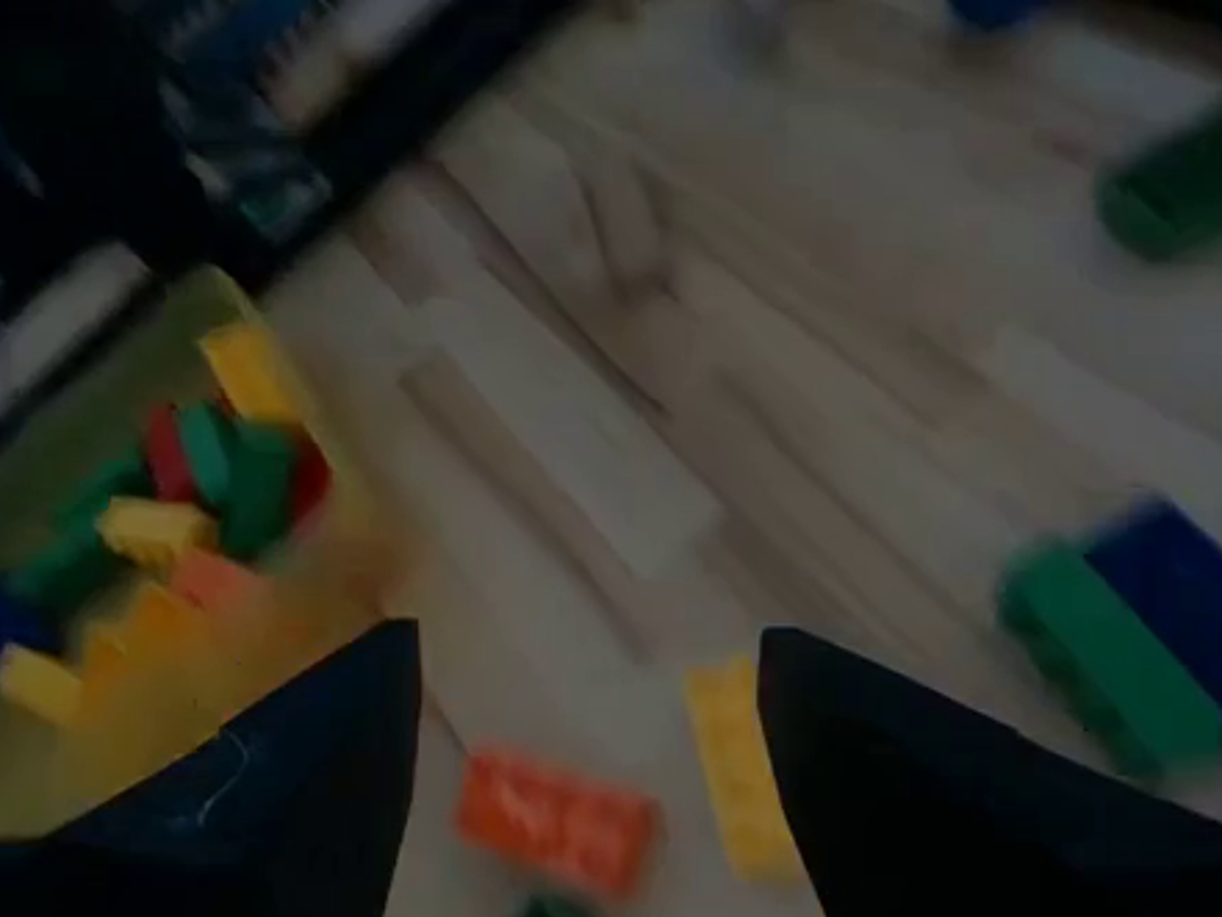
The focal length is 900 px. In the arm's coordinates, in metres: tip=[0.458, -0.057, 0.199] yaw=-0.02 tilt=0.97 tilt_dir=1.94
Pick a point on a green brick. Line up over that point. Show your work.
Green brick: pixel (1145, 707)
Where the gripper would land: (882, 861)
Gap right in the picture ~ 0.073 m
Gap up in the picture ~ 0.028 m
Picture right, in the arm's axes = (cos(yaw), sin(yaw)) = (cos(-0.02), sin(-0.02)) = (1.000, -0.020)
Picture up, in the arm's axes = (-sin(yaw), cos(yaw)) = (0.020, 1.000)
Move = gap right * picture right + gap up * picture up = 0.073 * (1.000, -0.020) + 0.028 * (0.020, 1.000) = (0.074, 0.027) m
Goal = tip + move = (0.458, -0.057) + (0.074, 0.027) = (0.532, -0.030) m
Length of the move = sqrt(0.074**2 + 0.027**2) = 0.079 m
Lined up before moving (within 0.02 m)? 0.079 >= 0.02, so no
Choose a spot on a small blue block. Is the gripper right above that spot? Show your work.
Small blue block: pixel (4, 624)
Where the gripper would land: (882, 861)
Gap right in the picture ~ -0.397 m
Gap up in the picture ~ 0.129 m
Picture right, in the arm's axes = (cos(yaw), sin(yaw)) = (cos(-0.02), sin(-0.02)) = (1.000, -0.020)
Picture up, in the arm's axes = (-sin(yaw), cos(yaw)) = (0.020, 1.000)
Move = gap right * picture right + gap up * picture up = -0.397 * (1.000, -0.020) + 0.129 * (0.020, 1.000) = (-0.394, 0.137) m
Goal = tip + move = (0.458, -0.057) + (-0.394, 0.137) = (0.064, 0.080) m
Length of the move = sqrt((-0.394)**2 + 0.137**2) = 0.417 m
Lined up (within 0.02 m)? 0.417 >= 0.02, so no
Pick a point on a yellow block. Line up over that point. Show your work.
Yellow block: pixel (719, 688)
Where the gripper would land: (882, 861)
Gap right in the picture ~ -0.038 m
Gap up in the picture ~ 0.052 m
Picture right, in the arm's axes = (cos(yaw), sin(yaw)) = (cos(-0.02), sin(-0.02)) = (1.000, -0.020)
Picture up, in the arm's axes = (-sin(yaw), cos(yaw)) = (0.020, 1.000)
Move = gap right * picture right + gap up * picture up = -0.038 * (1.000, -0.020) + 0.052 * (0.020, 1.000) = (-0.037, 0.053) m
Goal = tip + move = (0.458, -0.057) + (-0.037, 0.053) = (0.421, -0.004) m
Length of the move = sqrt((-0.037)**2 + 0.053**2) = 0.065 m
Lined up before moving (within 0.02 m)? 0.065 >= 0.02, so no
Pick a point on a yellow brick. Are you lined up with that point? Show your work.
Yellow brick: pixel (239, 350)
Where the gripper would land: (882, 861)
Gap right in the picture ~ -0.244 m
Gap up in the picture ~ 0.237 m
Picture right, in the arm's axes = (cos(yaw), sin(yaw)) = (cos(-0.02), sin(-0.02)) = (1.000, -0.020)
Picture up, in the arm's axes = (-sin(yaw), cos(yaw)) = (0.020, 1.000)
Move = gap right * picture right + gap up * picture up = -0.244 * (1.000, -0.020) + 0.237 * (0.020, 1.000) = (-0.239, 0.242) m
Goal = tip + move = (0.458, -0.057) + (-0.239, 0.242) = (0.219, 0.185) m
Length of the move = sqrt((-0.239)**2 + 0.242**2) = 0.340 m
Lined up (within 0.02 m)? 0.340 >= 0.02, so no
